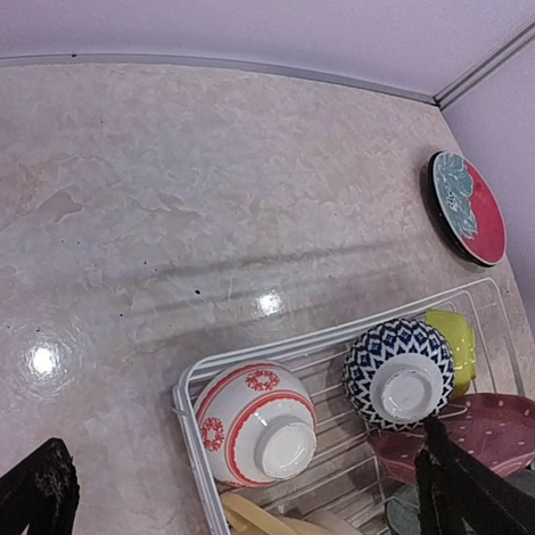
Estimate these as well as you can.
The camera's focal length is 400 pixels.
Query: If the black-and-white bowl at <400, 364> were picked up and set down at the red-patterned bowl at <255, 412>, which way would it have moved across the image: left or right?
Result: Left
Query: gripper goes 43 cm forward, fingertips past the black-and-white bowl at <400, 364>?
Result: Yes
